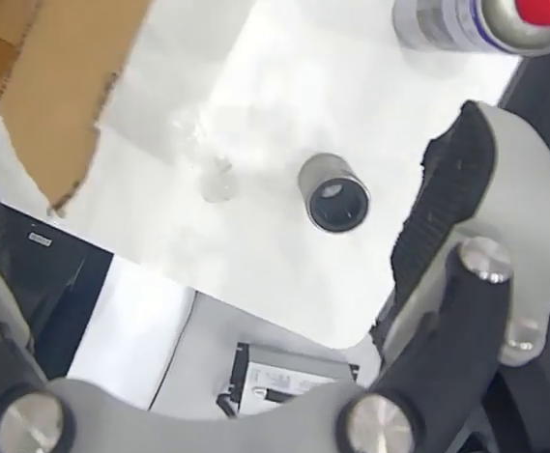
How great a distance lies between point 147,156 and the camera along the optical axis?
17.15 inches

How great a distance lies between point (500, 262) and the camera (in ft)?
0.27

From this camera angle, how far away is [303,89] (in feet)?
1.36

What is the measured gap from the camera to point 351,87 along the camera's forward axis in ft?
1.36

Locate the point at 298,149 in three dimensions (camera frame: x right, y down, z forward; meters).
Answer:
(0.020, -0.073, 0.437)

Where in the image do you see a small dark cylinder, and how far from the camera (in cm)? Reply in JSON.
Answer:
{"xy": [334, 195], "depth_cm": 38.4}

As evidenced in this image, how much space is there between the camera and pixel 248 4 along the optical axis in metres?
0.38

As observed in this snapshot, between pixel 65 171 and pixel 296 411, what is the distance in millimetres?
158

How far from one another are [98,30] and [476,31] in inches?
8.39

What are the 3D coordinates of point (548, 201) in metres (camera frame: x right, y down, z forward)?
(0.050, -0.005, 0.089)

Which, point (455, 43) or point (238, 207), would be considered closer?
point (455, 43)

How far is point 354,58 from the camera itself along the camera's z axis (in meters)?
0.41

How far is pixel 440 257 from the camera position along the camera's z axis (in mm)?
87

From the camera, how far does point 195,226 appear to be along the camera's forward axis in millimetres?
465

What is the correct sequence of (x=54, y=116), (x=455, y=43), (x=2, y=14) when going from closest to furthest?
(x=54, y=116)
(x=455, y=43)
(x=2, y=14)

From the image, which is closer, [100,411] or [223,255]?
[100,411]

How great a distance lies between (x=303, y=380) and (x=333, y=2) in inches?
37.31

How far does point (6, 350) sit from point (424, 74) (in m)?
0.41
